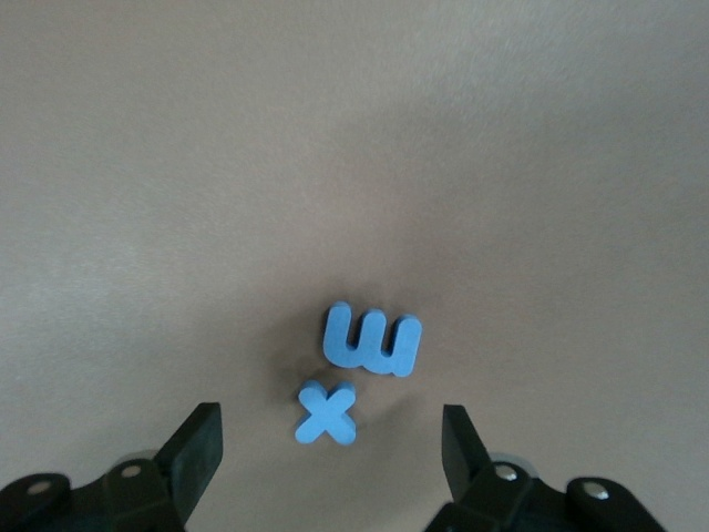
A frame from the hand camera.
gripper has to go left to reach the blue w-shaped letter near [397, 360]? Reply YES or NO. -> NO
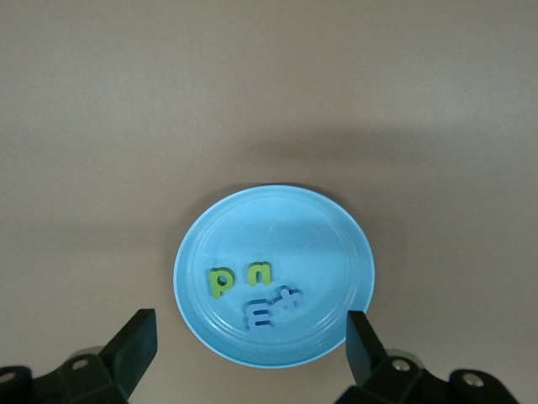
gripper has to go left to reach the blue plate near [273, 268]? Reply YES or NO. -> NO
